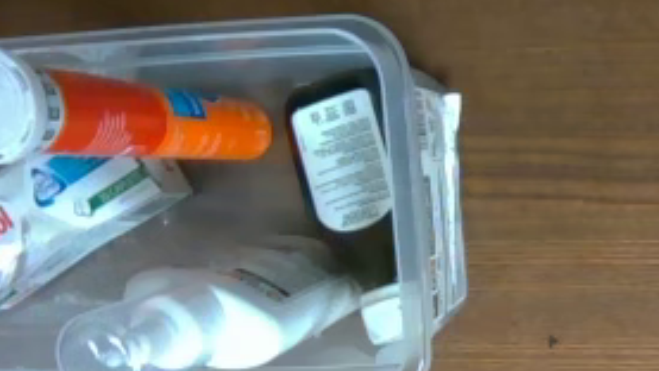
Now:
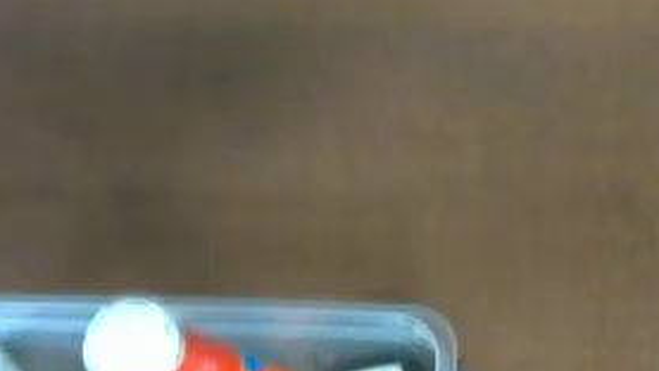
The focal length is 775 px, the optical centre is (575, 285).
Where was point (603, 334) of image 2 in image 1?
[613, 23]
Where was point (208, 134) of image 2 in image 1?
out of view
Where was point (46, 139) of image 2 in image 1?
out of view
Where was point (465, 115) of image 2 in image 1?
out of view
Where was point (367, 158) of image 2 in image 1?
out of view
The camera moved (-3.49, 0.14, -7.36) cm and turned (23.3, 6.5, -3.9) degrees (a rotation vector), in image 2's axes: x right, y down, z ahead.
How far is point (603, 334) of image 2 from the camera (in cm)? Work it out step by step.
Same point in image 1: (613, 23)
Lens distortion: small
With the camera's turn undone = (613, 23) rotated by (-23.3, -6.5, 3.9) degrees = (530, 348)
Disparity in x = 530 - 603 = -73 px
Pixels from centre = 530 - 575 = -45 px
Depth = (focal length * move right - pixels from centre * move ahead) / disparity = (775 * (-3.49) - (-45) * (-7.36)) / (-73) = (-2704.75 - 331.2) / (-73) = -3035.95 / (-73) = 41.6 cm
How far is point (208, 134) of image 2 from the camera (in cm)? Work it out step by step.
Same point in image 1: out of view, so can't triangulate
Estimated depth: about 45.8 cm
